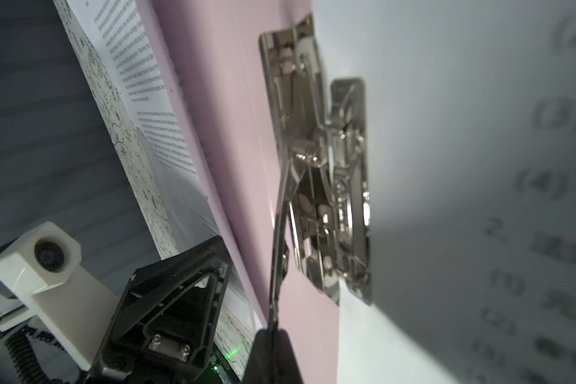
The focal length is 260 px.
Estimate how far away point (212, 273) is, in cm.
17.9
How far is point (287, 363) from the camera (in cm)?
7.5
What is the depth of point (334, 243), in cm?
8.7
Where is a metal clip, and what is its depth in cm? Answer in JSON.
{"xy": [319, 133], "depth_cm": 7.3}
